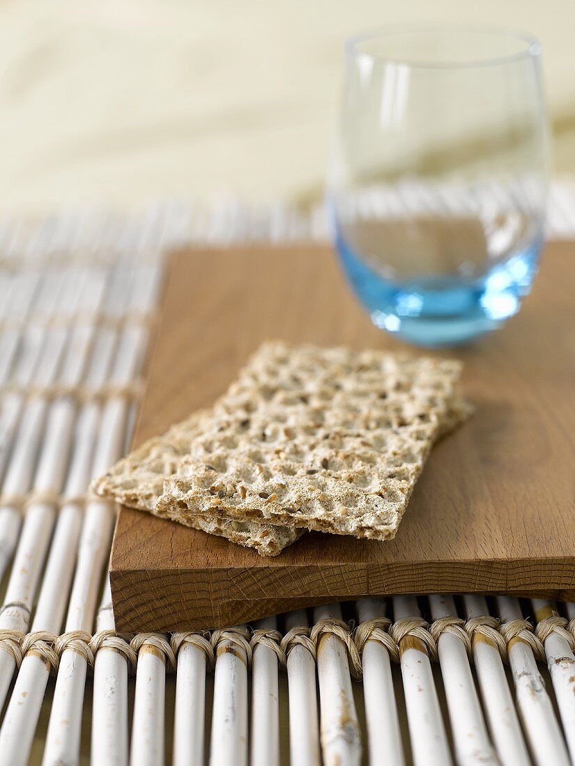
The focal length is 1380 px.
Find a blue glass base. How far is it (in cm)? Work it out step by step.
Position in the image: (442, 298)
Opposite edges: (360, 299), (527, 292)
Size in the image = √((527 - 360)² + (299 - 292)²) = 167 px
Real size ≈ 5.9 cm
Depth = focal length × real size / size in the image = 1380 × 5.9 / 167 = 48.8 cm
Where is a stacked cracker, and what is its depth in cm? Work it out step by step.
Position in the image: (297, 446)
Opposite edges: (98, 492), (460, 400)
Size in the image = √((460 - 98)² + (492 - 400)²) = 374 px
Real size ≈ 11.0 cm
Depth = focal length × real size / size in the image = 1380 × 11.0 / 374 = 40.6 cm
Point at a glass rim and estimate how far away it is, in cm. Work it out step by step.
Position in the image: (444, 29)
Opposite edges: (344, 44), (541, 46)
Size in the image = √((541 - 344)² + (46 - 44)²) = 197 px
Real size ≈ 6.7 cm
Depth = focal length × real size / size in the image = 1380 × 6.7 / 197 = 46.9 cm
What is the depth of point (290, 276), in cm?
56.1
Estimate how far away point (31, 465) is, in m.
0.463
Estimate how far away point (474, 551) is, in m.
0.378
